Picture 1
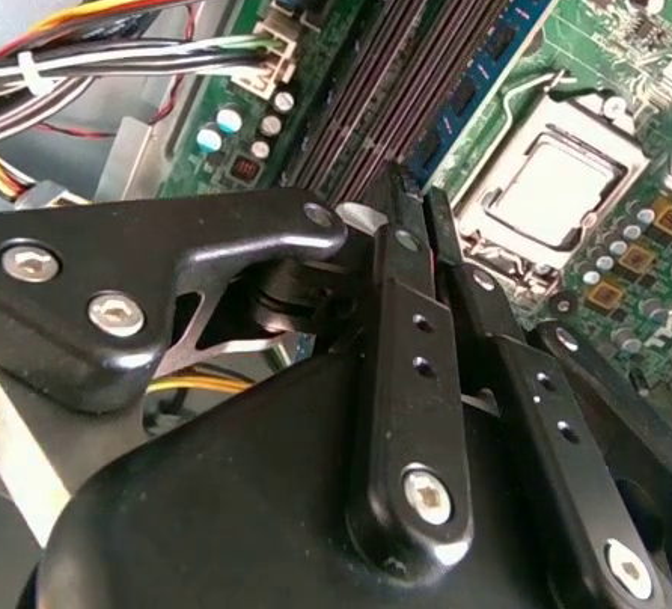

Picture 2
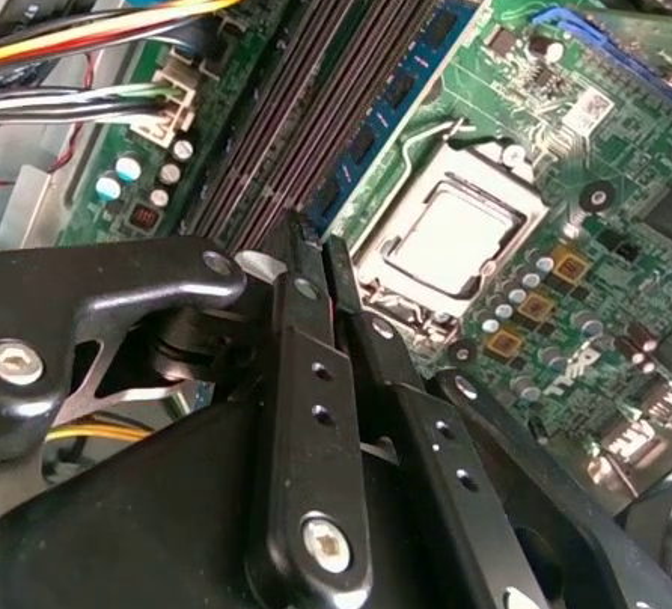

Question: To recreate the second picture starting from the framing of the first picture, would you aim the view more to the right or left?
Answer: right

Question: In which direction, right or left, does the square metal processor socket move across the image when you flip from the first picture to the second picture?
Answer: left

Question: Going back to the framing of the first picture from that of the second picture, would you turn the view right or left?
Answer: left

